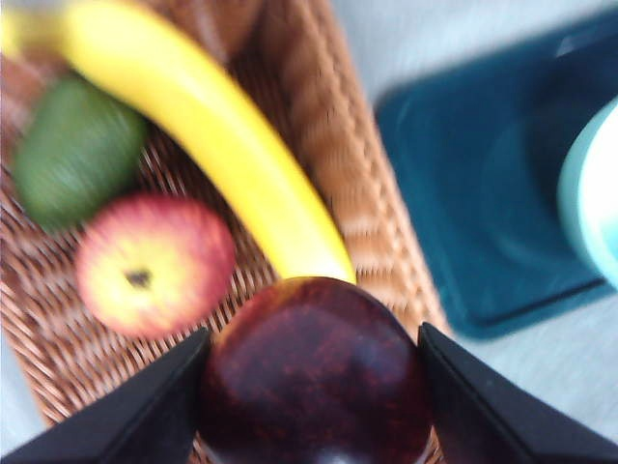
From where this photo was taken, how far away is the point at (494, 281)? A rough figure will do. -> 268 mm
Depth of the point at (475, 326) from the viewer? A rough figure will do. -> 270 mm
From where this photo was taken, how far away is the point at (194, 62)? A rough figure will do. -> 201 mm
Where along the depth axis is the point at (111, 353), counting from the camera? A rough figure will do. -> 253 mm
